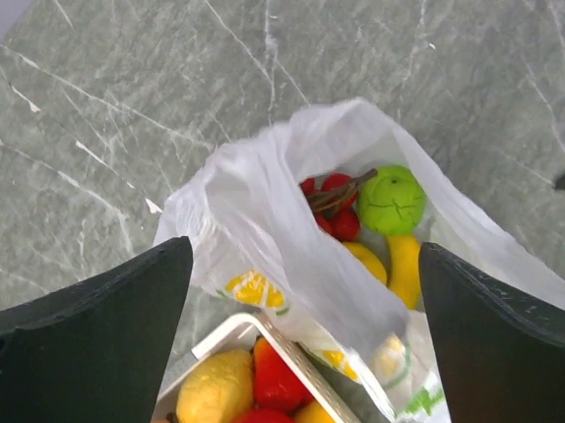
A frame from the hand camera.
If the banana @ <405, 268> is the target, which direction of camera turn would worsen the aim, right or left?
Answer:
Left
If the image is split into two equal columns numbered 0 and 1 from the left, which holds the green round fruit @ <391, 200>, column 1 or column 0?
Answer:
Column 1
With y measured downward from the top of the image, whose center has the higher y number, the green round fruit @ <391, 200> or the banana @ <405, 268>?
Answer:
The banana
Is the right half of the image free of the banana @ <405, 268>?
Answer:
No
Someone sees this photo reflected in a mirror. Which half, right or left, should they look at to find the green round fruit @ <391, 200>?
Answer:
Left
